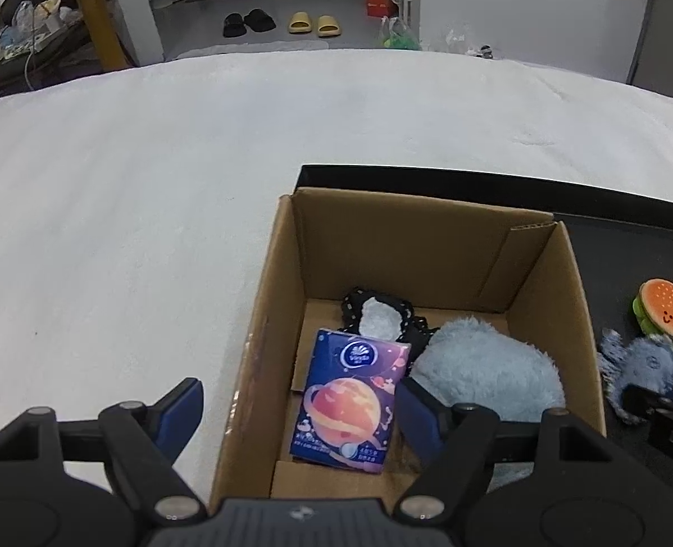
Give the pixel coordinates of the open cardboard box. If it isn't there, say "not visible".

(580,304)

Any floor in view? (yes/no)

Yes.

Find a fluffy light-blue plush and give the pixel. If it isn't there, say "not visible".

(486,369)

